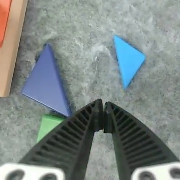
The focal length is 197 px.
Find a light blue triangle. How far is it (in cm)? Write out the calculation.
Location: (128, 59)
Endpoints: (117, 62), (145, 56)
Size in pixels = √((145 - 117)² + (62 - 56)²) = 29 px
Real size ≈ 2.5 cm
Distance = focal length · real size / size in pixels = 197 · 2.5 / 29 = 17.0 cm
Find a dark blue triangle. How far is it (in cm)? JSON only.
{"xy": [46, 81], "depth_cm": 16.9}
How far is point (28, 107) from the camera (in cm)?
17.5
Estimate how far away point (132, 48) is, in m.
0.176
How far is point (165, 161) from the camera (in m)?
0.079
